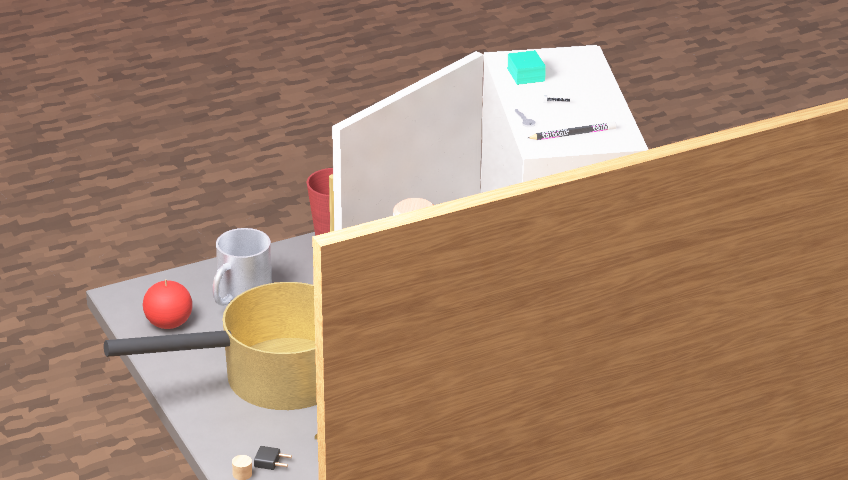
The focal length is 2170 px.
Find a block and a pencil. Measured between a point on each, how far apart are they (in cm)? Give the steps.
Block: pixel (526, 67), depth ≈ 301.9 cm
Pencil: pixel (573, 131), depth ≈ 290.8 cm
Difference across the image ≈ 11.1 cm
Depth difference = 301.9 - 290.8 = 11.1 cm
Total distance = √(difference across the image² + depth difference²) = √(11.1² + 11.1²) = 15.7 cm
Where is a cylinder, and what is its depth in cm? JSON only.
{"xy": [242, 467], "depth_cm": 277.7}
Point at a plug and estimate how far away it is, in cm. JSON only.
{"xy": [269, 458], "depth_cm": 280.3}
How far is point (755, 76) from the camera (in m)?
5.204
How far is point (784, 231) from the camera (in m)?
2.450
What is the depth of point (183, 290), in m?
3.049
